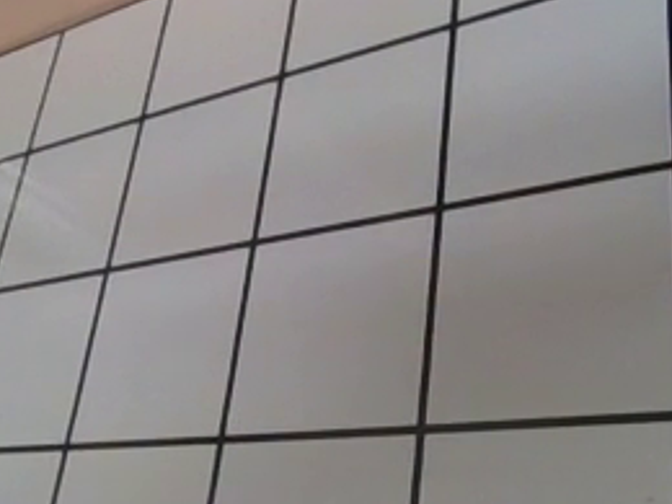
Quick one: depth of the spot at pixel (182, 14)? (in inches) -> That's 24.5 in.
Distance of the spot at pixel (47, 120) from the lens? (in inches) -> Around 25.7 in.
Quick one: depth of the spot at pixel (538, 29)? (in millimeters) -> Looks like 466 mm.
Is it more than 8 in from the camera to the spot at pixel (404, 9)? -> Yes
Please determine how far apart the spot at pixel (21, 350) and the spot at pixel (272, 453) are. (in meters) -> Just about 0.195 m.
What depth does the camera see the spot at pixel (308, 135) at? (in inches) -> The depth is 20.2 in.
